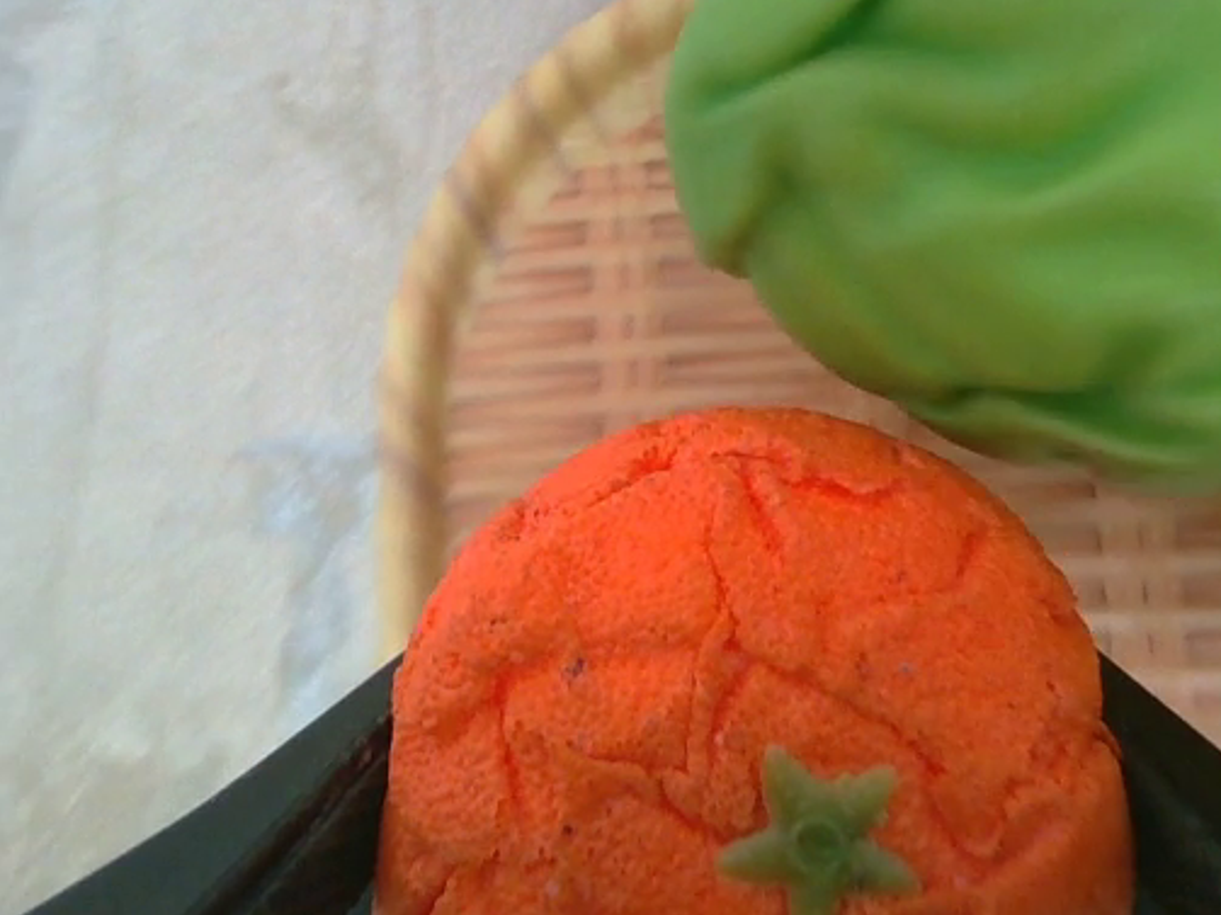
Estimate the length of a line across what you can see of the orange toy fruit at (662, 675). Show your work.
Actual span ≈ 5.4 cm
Edges: (396, 675), (1100, 675)
Apparent span = 1100 − 396 = 704 px
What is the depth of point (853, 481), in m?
0.07
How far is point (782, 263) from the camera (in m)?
0.08
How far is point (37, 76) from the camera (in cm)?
18.5
